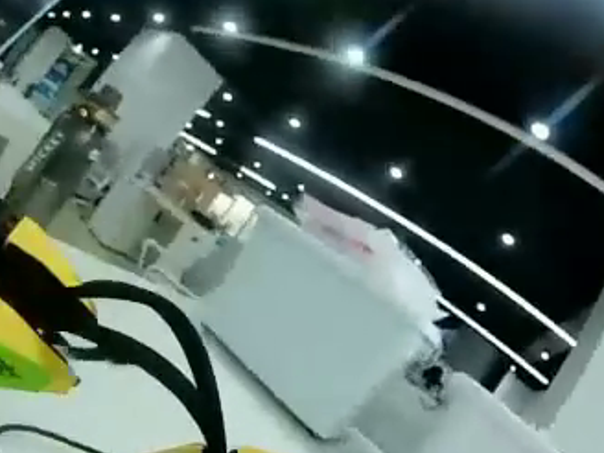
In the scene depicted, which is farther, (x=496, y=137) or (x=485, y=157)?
(x=485, y=157)

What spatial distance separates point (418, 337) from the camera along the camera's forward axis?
0.61 metres

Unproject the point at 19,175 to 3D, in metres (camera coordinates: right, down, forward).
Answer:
(-0.288, -0.060, 0.324)

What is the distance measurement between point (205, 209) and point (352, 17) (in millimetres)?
2682

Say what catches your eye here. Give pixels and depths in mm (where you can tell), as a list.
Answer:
- cable (201, 383)
- bins (326, 315): 663 mm

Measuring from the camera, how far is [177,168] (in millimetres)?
4235

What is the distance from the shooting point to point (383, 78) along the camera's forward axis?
10.474ft

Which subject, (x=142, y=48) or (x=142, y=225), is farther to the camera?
(x=142, y=48)

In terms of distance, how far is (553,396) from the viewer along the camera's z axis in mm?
2316

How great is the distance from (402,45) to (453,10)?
697 millimetres

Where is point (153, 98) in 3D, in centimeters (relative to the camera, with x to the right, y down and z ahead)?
(-185.2, -170.1, 459.3)

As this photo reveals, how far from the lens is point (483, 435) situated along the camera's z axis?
459 mm

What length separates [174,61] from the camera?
183.15 inches

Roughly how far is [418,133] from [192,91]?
296.4 centimetres

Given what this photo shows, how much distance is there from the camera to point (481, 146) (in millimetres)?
3295

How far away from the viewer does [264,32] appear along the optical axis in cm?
387.3

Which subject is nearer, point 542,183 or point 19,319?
point 19,319

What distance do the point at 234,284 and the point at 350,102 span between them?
3.77 metres
